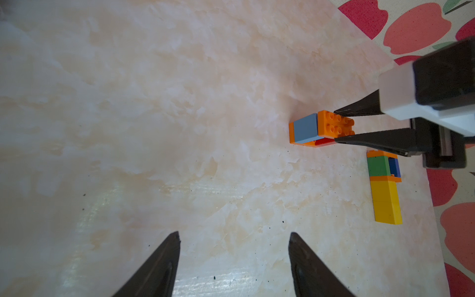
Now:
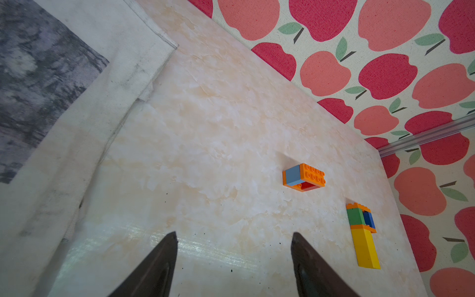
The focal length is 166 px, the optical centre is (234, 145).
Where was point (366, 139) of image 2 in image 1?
[395, 60]
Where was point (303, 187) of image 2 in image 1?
[318, 143]
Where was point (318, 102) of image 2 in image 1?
[340, 8]
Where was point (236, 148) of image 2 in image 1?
[211, 95]
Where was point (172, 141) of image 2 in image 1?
[82, 97]
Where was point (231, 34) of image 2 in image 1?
out of view
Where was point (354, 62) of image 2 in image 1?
out of view
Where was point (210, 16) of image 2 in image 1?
out of view
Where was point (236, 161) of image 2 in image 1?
[213, 117]
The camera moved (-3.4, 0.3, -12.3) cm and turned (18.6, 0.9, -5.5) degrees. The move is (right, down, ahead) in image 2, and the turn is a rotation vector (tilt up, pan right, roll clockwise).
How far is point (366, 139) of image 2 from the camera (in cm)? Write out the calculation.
In image 1: (395, 60)
Lens distortion: small, but non-square pixels can throw off triangulation
Depth ≈ 80.7 cm
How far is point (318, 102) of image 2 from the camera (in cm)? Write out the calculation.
In image 1: (340, 8)
Lens distortion: small, but non-square pixels can throw off triangulation
Depth ≈ 67.2 cm
